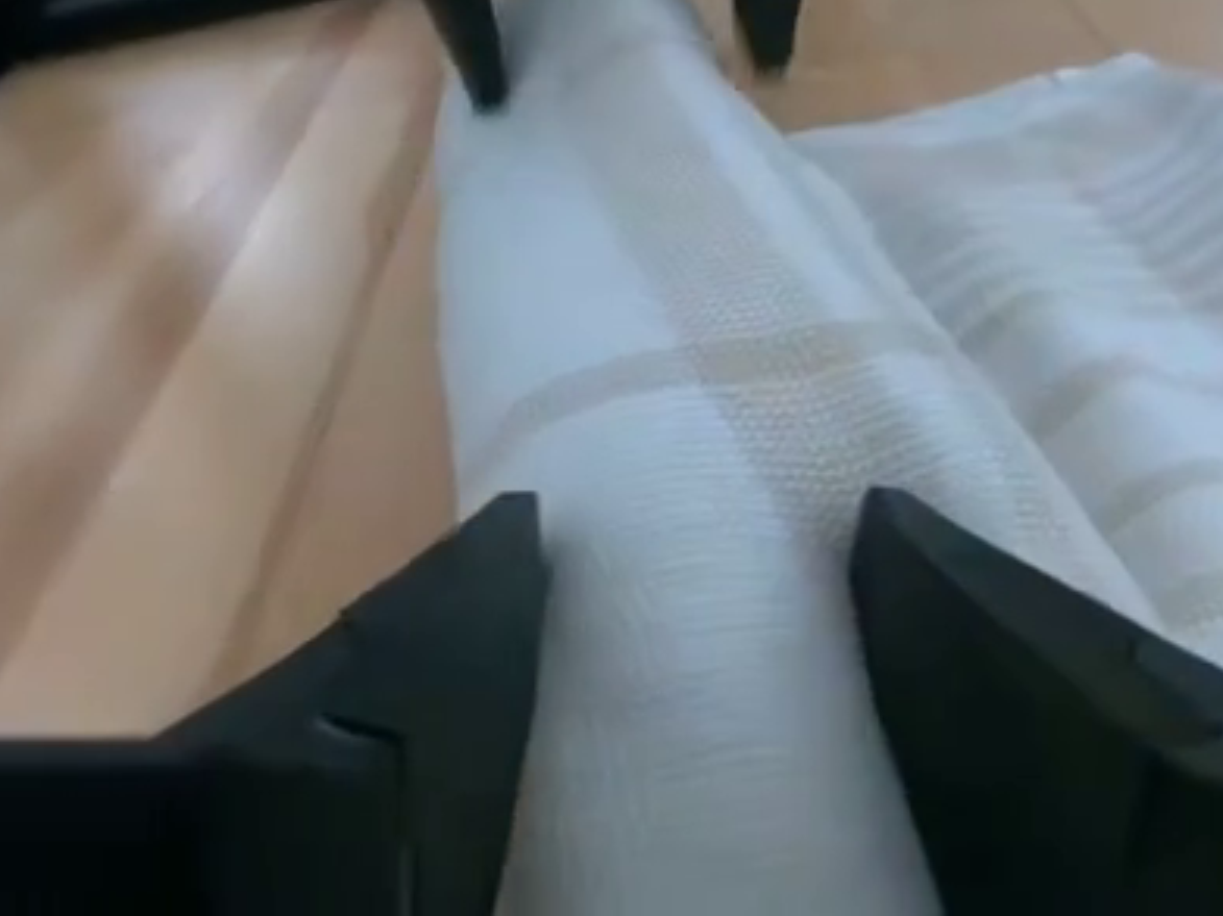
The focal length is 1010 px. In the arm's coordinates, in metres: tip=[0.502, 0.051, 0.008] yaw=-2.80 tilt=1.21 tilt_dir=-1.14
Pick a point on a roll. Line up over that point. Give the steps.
Roll: pixel (689, 608)
Spot straight below the gripper: (713, 530)
Offset right in the picture ≈ -0.002 m
Offset up in the picture ≈ -0.015 m
Picture right, in the arm's axes = (cos(yaw), sin(yaw)) = (cos(-2.80), sin(-2.80)) = (-0.942, -0.335)
Picture up, in the arm's axes = (-sin(yaw), cos(yaw)) = (0.335, -0.942)
Move = offset right × picture right + offset up × picture up = -0.002 × (-0.942, -0.335) + (-0.015) × (0.335, -0.942) = (-0.003, 0.015) m
New position = tip + move = (0.502, 0.051) + (-0.003, 0.015) = (0.499, 0.066) m
Distance to move = √((-0.003)² + 0.015²) = 0.015 m
Lined up to begin with (within 0.02 m)? 0.015 < 0.02, so yes
